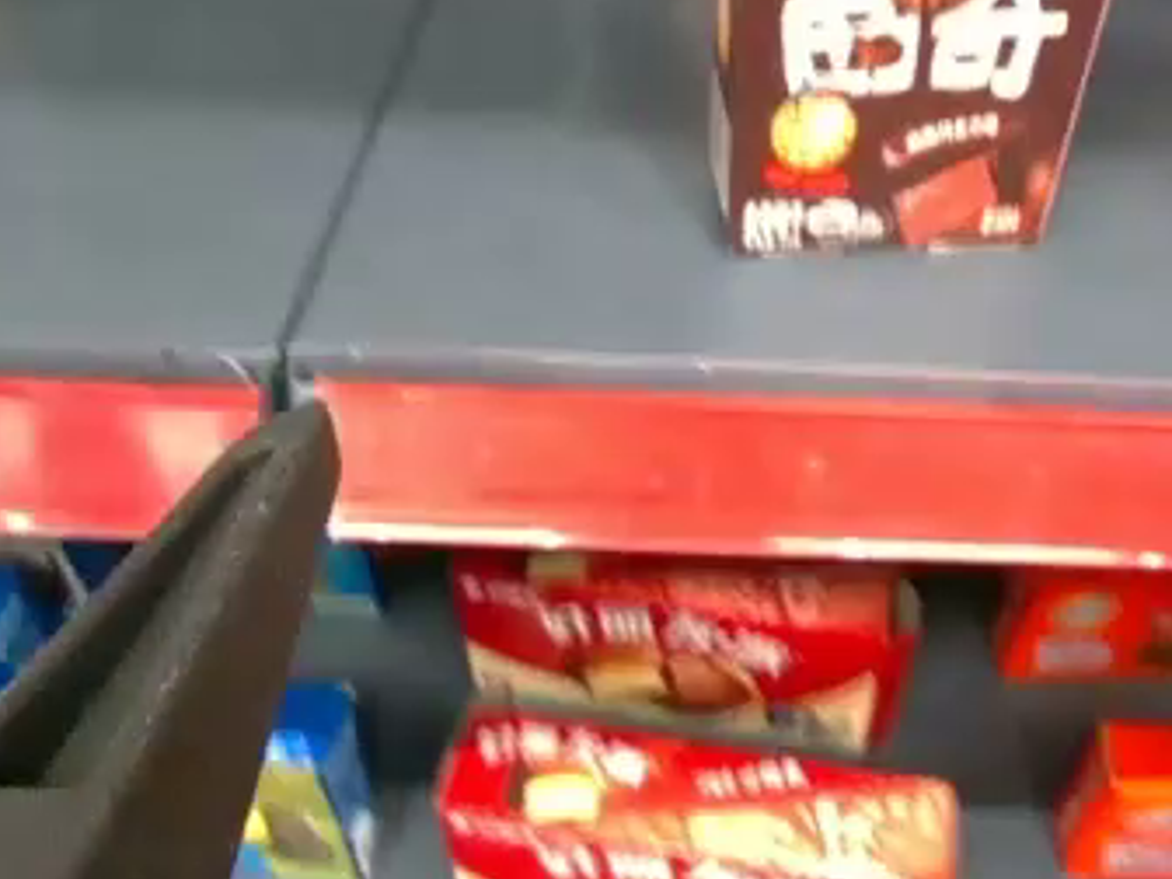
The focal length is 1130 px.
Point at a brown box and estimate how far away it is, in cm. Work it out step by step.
Pixel: (936, 29)
Edges: (716, 55), (1093, 55)
Size in the image = 1093 - 716 = 377 px
True size ≈ 9.1 cm
Depth = focal length · true size / size in the image = 1130 · 9.1 / 377 = 27.3 cm
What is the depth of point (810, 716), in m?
0.627
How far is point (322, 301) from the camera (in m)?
0.290
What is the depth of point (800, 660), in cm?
59.7
